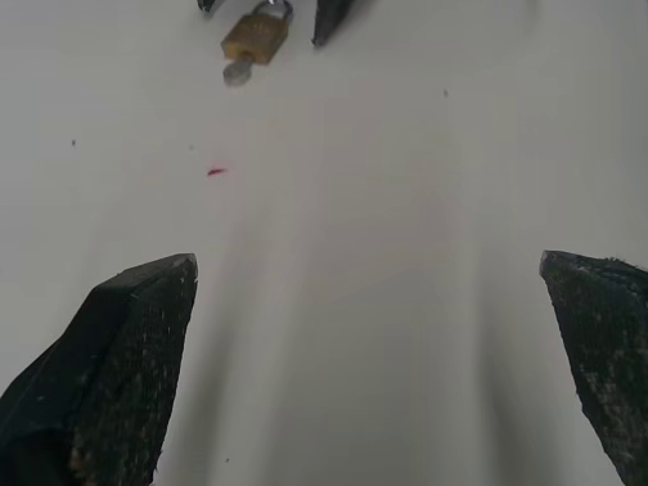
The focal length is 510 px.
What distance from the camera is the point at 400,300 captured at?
0.160 metres

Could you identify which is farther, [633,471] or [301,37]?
[301,37]

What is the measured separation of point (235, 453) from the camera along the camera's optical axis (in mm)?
144

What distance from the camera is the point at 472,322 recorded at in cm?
15.3

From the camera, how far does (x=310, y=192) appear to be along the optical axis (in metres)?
0.187

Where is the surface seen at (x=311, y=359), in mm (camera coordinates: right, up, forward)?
(-4, -35, 155)

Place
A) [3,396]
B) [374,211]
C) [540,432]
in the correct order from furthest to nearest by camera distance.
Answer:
1. [374,211]
2. [540,432]
3. [3,396]

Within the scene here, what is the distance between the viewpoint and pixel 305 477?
0.452 feet

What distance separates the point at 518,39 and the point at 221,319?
169 millimetres

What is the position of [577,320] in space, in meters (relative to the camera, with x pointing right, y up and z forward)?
(0.044, -0.013, 0.088)

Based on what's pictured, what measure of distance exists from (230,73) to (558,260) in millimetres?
178

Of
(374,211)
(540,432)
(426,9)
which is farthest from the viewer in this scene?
(426,9)

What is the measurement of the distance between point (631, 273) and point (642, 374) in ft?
0.054

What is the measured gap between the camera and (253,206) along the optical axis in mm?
188

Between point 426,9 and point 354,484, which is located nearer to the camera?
point 354,484

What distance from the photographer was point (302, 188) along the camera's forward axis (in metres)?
0.189

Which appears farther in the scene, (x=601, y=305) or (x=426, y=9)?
(x=426, y=9)

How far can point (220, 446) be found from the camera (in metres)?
0.146

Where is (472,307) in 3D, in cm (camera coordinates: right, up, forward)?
(4.5, -2.0, 15.6)

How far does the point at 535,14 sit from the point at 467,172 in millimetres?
96

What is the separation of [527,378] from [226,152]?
0.136 m

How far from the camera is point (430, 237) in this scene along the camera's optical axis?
0.170m

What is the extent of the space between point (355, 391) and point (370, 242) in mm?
50
